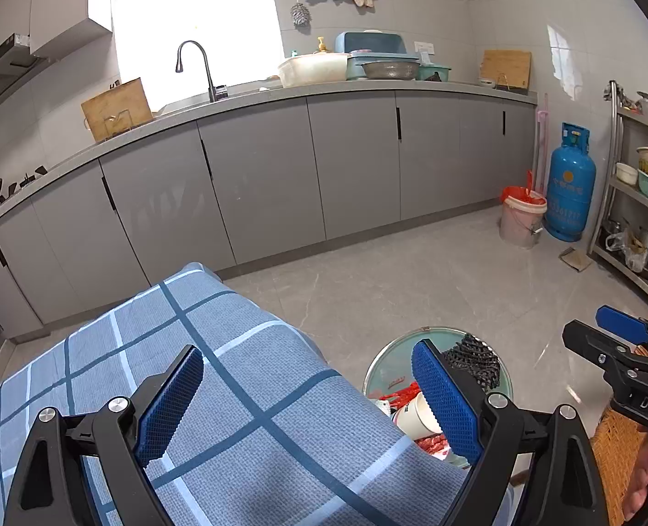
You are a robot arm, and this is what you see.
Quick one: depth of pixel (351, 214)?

1301 millimeters

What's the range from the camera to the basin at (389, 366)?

415 millimeters

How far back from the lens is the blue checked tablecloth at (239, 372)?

275 millimeters

